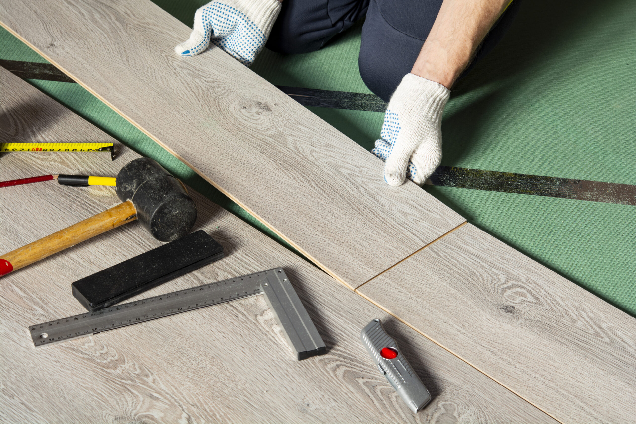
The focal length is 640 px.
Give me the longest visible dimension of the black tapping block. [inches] About 7.0 inches.
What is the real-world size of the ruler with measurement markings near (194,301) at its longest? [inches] About 12.3 inches.
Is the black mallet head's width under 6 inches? Yes.
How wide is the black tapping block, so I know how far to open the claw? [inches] About 1.6 inches.
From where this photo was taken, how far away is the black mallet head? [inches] About 30.0 inches.
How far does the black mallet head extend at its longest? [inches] About 4.3 inches.
